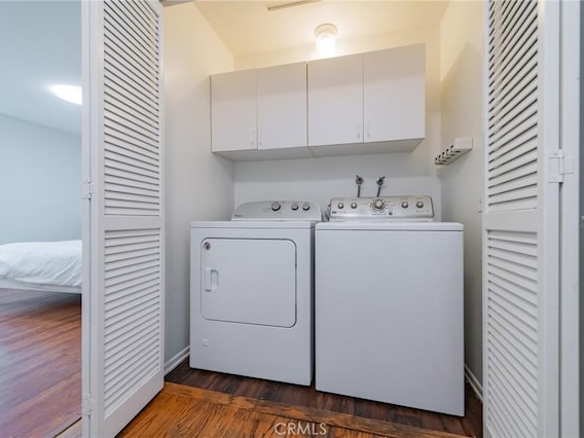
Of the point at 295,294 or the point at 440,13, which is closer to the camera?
the point at 295,294

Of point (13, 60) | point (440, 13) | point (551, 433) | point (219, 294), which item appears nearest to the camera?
point (551, 433)

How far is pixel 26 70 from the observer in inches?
110

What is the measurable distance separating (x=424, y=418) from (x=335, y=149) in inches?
67.9

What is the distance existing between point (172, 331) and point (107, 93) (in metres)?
1.41

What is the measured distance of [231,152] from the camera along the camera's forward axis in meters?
2.21

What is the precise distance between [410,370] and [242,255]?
1091mm

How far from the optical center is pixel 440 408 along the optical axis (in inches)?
52.3

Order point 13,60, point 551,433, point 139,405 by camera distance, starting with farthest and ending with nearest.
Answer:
point 13,60 → point 139,405 → point 551,433

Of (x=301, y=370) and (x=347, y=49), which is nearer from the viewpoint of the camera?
(x=301, y=370)

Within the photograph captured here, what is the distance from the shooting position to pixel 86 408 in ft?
3.56

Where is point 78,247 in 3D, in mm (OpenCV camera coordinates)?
(-2472, 328, 3124)

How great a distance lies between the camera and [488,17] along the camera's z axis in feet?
3.61

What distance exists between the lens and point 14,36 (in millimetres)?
2281

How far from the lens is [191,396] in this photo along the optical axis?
1.48 m

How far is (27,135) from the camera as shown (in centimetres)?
428

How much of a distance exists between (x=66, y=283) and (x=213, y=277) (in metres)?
2.14

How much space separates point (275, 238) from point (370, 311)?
660mm

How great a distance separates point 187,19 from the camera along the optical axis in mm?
1888

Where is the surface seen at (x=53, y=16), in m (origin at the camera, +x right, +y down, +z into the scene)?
(-1.81, -1.54, 2.05)

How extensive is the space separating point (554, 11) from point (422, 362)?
1.41m

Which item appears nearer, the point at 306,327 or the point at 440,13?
the point at 306,327

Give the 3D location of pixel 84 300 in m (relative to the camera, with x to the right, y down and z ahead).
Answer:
(-0.84, 0.33, 1.09)
